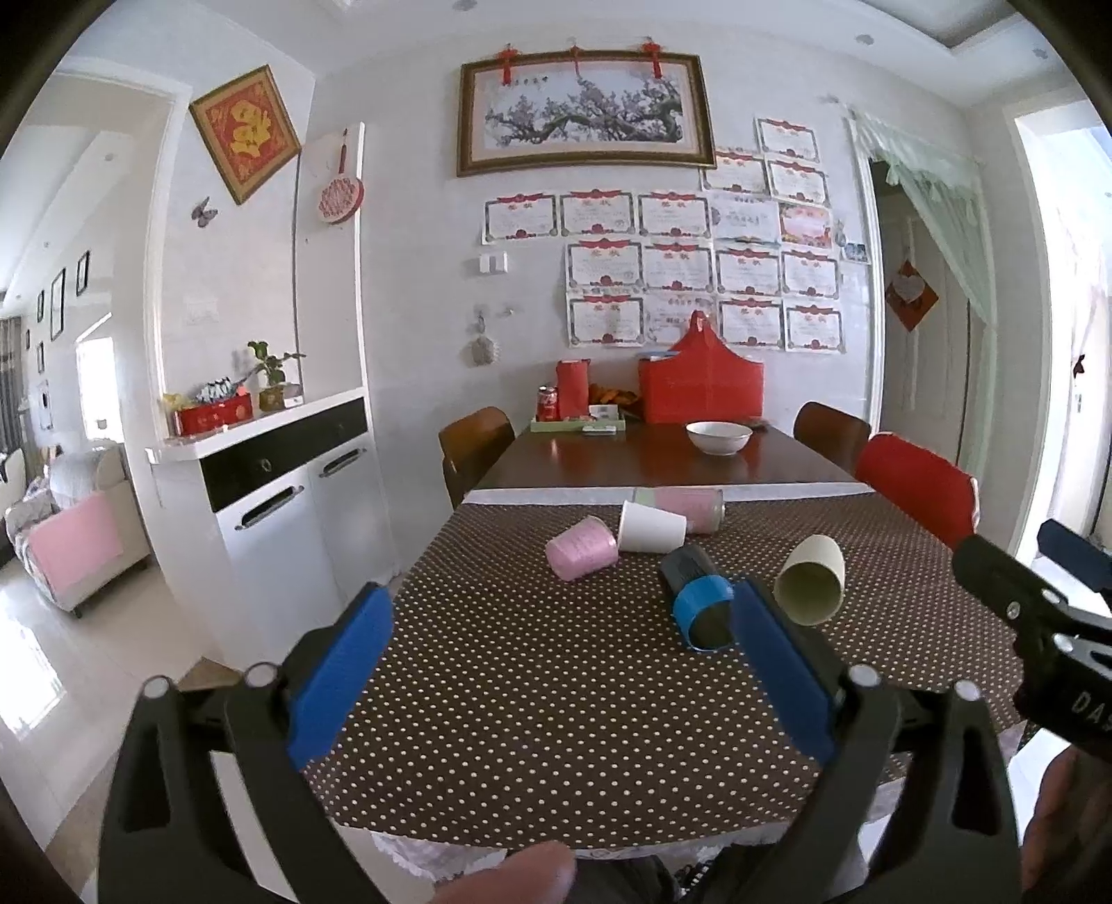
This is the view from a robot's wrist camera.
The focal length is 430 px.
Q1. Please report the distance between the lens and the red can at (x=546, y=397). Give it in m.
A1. About 1.411m.

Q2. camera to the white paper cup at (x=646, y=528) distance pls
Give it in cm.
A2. About 55.5cm.

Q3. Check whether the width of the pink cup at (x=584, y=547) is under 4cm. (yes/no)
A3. No.

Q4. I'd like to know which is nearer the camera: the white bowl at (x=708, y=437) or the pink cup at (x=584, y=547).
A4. The pink cup.

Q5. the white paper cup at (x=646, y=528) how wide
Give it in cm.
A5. About 6.0cm.

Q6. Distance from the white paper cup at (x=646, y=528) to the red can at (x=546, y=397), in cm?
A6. About 92.4cm.

